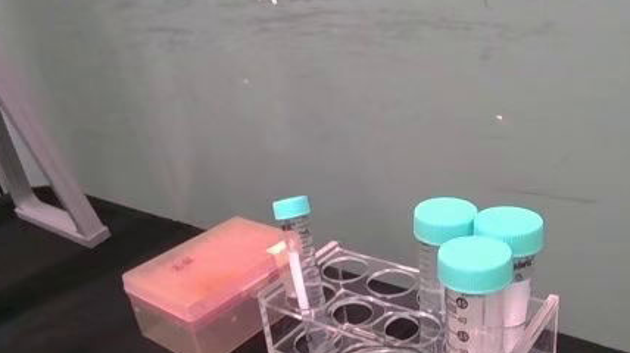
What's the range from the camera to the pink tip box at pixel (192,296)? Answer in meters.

0.394 m

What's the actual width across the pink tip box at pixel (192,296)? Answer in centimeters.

11.4 cm

